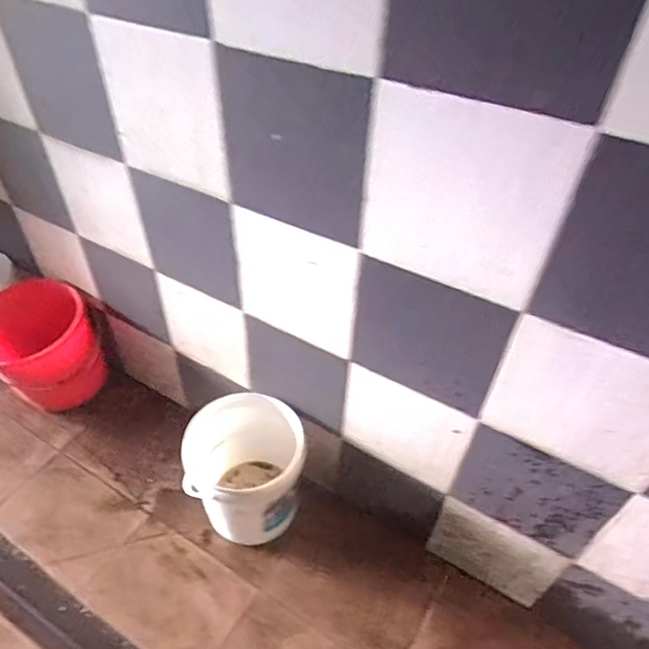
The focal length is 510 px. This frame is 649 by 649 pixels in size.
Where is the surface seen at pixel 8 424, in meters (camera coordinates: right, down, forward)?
(-1.071, 0.341, 1.714)

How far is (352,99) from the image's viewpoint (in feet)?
2.58

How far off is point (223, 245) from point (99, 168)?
0.36 m

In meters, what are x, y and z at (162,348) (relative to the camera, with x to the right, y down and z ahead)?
(-0.529, 0.080, 1.670)

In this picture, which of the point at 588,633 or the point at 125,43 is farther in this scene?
the point at 588,633

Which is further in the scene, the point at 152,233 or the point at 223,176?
the point at 152,233

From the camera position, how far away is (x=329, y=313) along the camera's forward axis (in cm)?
110.9

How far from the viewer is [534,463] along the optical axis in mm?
1044

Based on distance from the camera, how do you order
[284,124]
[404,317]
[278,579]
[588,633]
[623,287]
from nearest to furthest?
[623,287], [284,124], [404,317], [588,633], [278,579]

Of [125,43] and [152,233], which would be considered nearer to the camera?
[125,43]

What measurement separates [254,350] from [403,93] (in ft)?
2.54

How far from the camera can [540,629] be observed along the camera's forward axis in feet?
4.25

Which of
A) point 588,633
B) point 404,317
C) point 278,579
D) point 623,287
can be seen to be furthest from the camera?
point 278,579

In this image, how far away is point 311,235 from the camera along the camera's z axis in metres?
1.00

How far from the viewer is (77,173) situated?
1280mm

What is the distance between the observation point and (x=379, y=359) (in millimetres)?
1108

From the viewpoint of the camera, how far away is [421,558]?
1.44m

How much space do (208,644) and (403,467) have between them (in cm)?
66.4

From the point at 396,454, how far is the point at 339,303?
0.45 meters

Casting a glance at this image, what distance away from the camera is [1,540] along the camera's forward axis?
4.785 ft

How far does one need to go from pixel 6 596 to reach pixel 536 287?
1.48 m

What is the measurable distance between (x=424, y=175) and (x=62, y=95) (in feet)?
2.70

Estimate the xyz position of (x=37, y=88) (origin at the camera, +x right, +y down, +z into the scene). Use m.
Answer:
(-0.642, -0.526, 1.152)
